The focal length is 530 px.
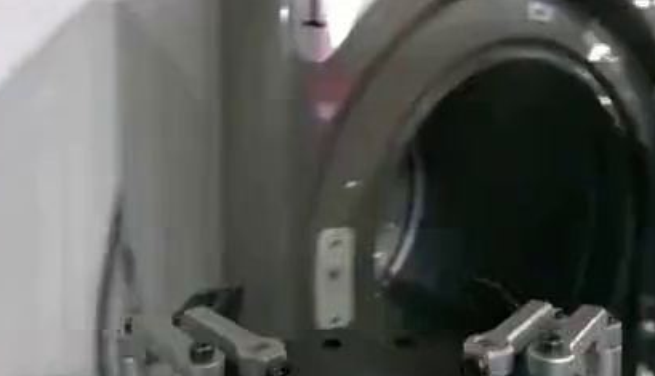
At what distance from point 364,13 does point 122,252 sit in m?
0.785

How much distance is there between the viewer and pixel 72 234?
1.013 metres

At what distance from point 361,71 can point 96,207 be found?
78.5 centimetres

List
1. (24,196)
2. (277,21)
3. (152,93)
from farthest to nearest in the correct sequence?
(24,196)
(152,93)
(277,21)

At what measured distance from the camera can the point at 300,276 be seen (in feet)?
1.425

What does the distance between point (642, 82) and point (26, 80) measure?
0.981 metres

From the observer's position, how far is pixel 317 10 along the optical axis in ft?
1.301

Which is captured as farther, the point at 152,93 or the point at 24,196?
the point at 24,196

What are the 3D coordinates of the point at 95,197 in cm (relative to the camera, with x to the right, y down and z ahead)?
(-45.0, 1.8, 103.0)

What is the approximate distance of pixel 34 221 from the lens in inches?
38.56

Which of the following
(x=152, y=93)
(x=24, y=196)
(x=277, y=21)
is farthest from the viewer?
(x=24, y=196)

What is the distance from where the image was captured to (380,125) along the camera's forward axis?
446 millimetres

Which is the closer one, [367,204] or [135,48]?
[367,204]

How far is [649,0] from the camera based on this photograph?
0.566 meters

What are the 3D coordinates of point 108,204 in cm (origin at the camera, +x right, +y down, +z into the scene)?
(-43.0, 3.1, 104.3)

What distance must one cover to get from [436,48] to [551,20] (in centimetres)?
15.9

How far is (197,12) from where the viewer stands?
44.0 cm

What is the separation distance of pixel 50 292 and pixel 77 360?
0.483 ft

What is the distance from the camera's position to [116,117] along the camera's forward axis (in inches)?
40.70

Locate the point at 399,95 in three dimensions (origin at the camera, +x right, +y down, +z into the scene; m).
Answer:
(0.062, -0.080, 0.450)

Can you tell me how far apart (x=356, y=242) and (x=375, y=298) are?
0.192 ft

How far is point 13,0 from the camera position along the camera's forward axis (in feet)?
3.062

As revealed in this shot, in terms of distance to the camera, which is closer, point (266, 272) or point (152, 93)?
point (266, 272)
